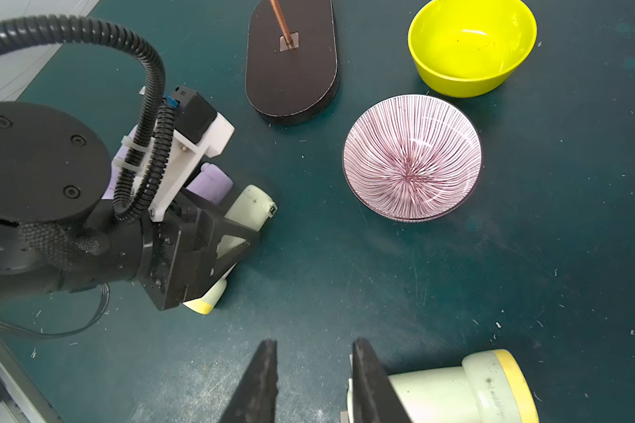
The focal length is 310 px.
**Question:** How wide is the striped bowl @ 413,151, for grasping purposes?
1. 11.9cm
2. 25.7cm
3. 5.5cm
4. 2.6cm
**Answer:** 1. 11.9cm

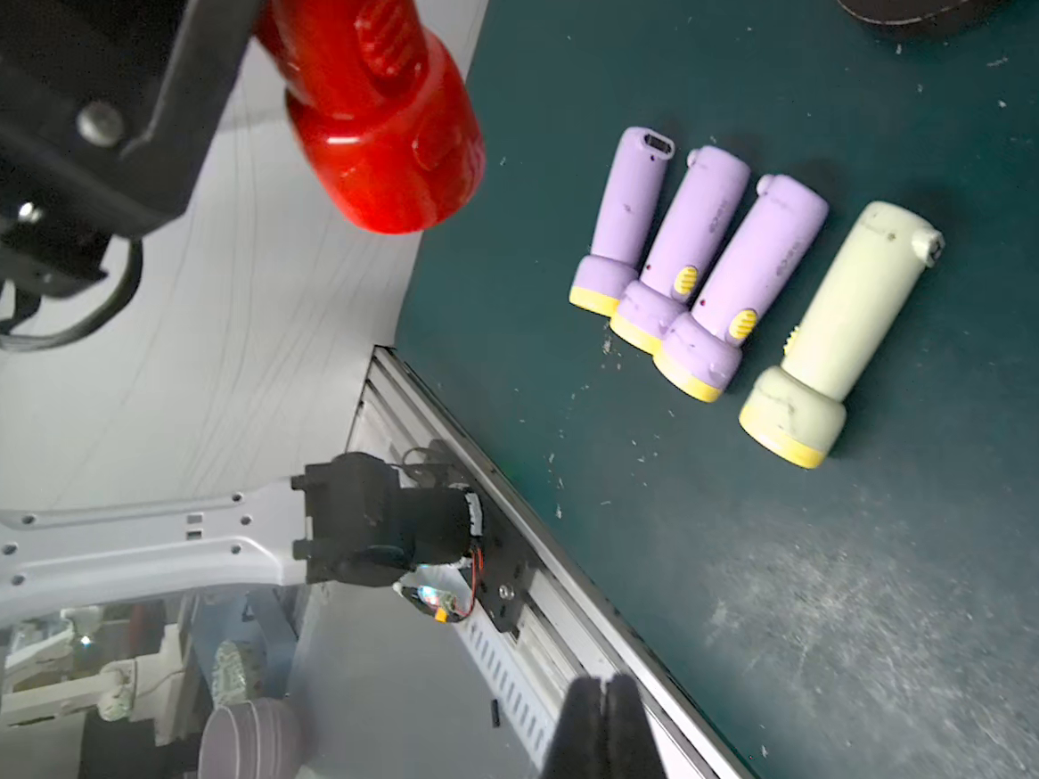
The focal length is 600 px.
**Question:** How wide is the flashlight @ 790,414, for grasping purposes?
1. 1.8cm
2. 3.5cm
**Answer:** 2. 3.5cm

